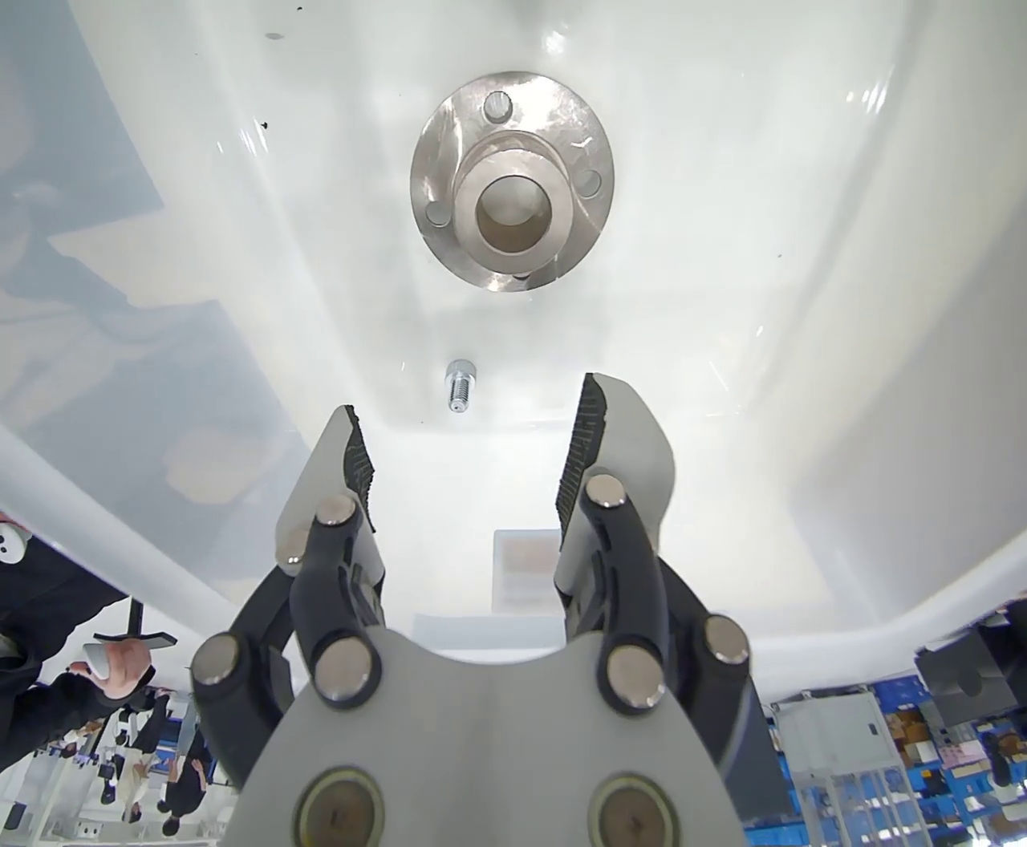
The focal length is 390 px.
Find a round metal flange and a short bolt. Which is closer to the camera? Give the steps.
Round metal flange: pixel (511, 180), depth ≈ 9.3 cm
Short bolt: pixel (457, 386), depth ≈ 15.0 cm
Depths: 9.3 < 15.0
Answer: round metal flange
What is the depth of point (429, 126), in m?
0.095
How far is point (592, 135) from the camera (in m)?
0.096
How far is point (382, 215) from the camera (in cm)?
11.5
